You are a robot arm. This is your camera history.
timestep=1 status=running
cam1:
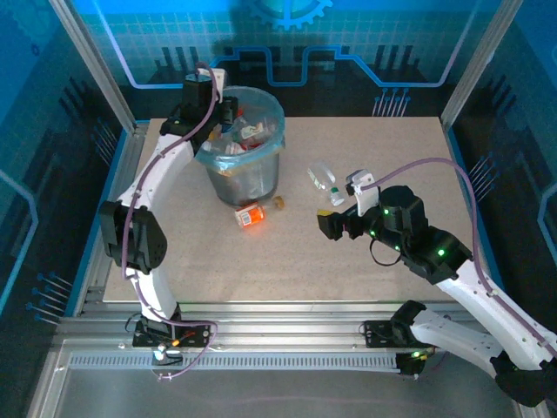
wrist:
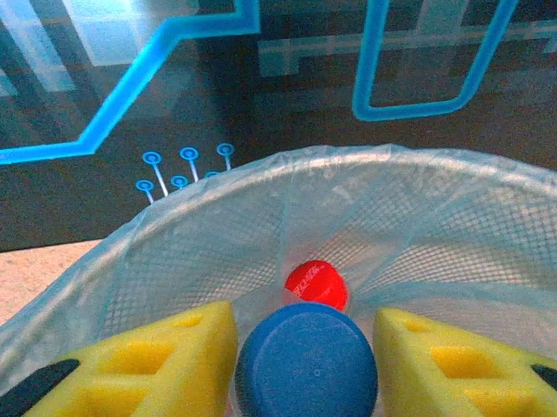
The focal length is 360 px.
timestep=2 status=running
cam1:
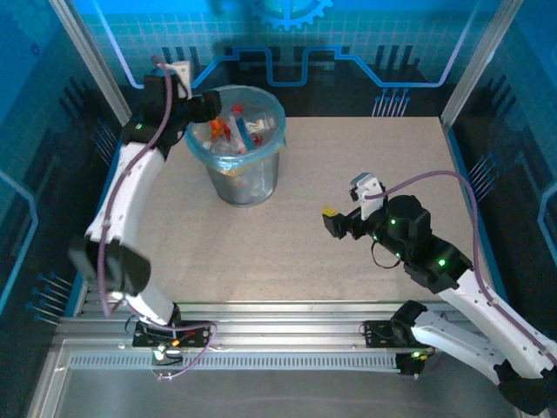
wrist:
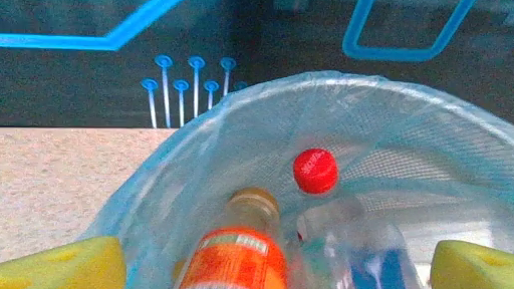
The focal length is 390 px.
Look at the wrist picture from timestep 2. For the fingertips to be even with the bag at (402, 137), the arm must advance 0.16 m.
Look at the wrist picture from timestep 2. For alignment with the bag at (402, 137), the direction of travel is right.
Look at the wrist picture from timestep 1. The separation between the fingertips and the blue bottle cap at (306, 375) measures 0.02 m.
